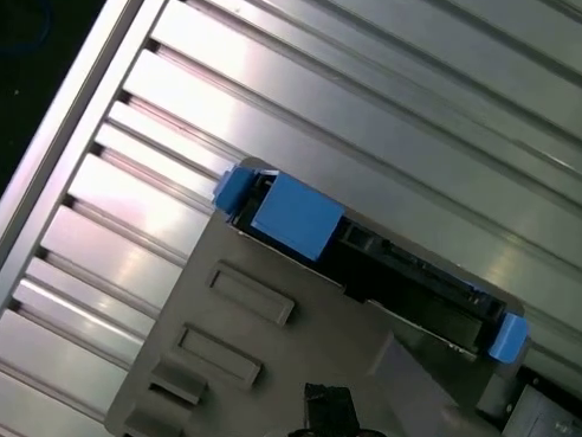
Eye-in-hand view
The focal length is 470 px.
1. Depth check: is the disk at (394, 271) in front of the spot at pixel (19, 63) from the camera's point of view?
Yes
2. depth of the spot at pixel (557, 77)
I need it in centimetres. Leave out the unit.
31.9
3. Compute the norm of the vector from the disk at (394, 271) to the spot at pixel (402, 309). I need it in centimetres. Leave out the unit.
1.4
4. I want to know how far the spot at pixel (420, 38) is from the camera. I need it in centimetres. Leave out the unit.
31.7
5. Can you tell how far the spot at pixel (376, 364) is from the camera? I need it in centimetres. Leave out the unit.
31.1
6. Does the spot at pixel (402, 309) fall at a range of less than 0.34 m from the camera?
Yes
